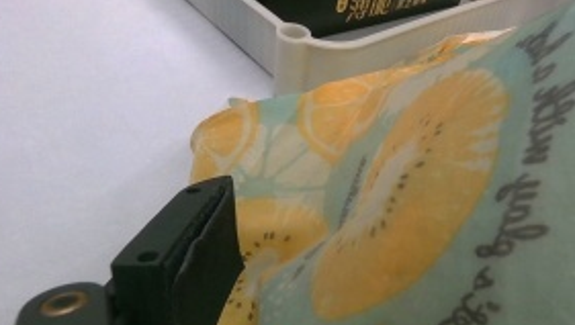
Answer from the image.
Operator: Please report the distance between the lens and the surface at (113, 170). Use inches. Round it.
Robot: Approx. 8in
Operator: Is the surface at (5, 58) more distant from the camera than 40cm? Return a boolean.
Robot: False
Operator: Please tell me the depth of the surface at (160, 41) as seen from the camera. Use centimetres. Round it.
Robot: Approx. 26cm
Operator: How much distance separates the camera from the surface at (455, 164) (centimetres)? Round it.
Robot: Approx. 6cm
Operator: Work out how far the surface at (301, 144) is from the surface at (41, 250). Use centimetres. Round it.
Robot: Approx. 10cm
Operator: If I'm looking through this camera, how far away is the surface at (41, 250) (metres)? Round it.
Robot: Approx. 0.17m
